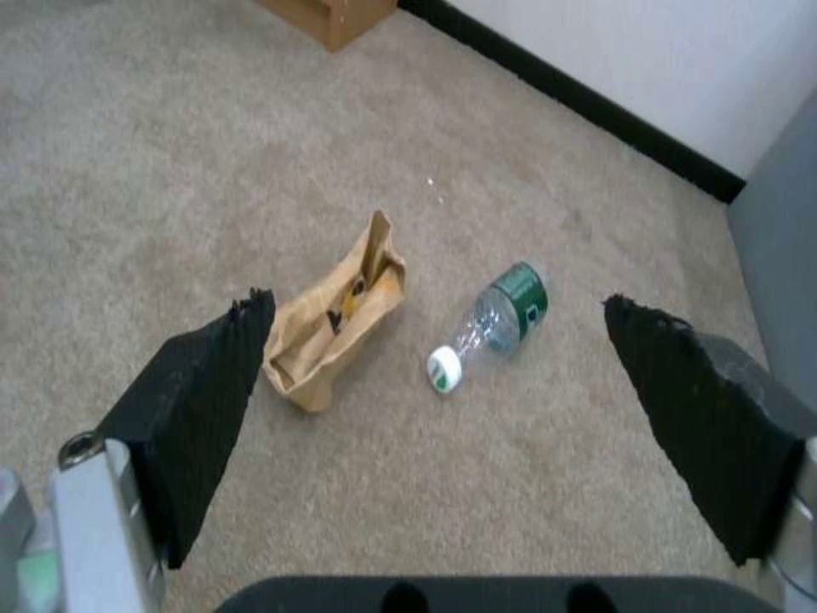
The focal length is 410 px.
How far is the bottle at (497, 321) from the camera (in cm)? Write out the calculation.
Real size: about 14.7 cm
Edges: (439, 392), (538, 274)
Apparent size = sqrt((538 - 439)^2 + (392 - 274)^2) = 154 px
Distance = focal length * real size / apparent size = 410 * 14.7 / 154 = 39.1 cm
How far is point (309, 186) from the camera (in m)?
0.522
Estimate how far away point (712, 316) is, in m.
0.635
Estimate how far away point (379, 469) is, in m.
0.346
